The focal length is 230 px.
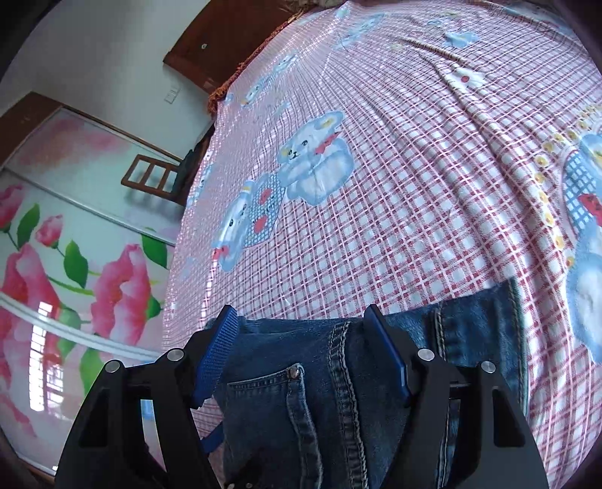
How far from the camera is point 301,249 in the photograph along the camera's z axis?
22.5cm

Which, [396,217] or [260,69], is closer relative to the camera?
[396,217]

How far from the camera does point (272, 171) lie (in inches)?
13.04

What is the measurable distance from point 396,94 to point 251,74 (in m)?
0.932

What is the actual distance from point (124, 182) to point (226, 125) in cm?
91.0

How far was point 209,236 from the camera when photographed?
437 mm

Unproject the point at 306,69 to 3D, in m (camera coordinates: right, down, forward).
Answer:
(0.011, -0.433, 0.427)

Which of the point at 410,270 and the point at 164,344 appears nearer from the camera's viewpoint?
the point at 410,270

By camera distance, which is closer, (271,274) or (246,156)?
(271,274)

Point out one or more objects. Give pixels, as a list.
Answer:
- flowered wardrobe door (75, 263)

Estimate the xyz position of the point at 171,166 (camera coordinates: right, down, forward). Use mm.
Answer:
(-971, -643, 1458)

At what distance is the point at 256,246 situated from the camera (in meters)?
0.287

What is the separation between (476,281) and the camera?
0.106 m

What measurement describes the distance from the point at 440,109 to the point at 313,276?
0.196m

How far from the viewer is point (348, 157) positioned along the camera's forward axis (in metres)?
0.222

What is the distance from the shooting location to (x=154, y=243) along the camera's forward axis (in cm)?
138.1

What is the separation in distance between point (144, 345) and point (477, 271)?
1.475 m

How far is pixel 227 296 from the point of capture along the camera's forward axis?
30.2 cm
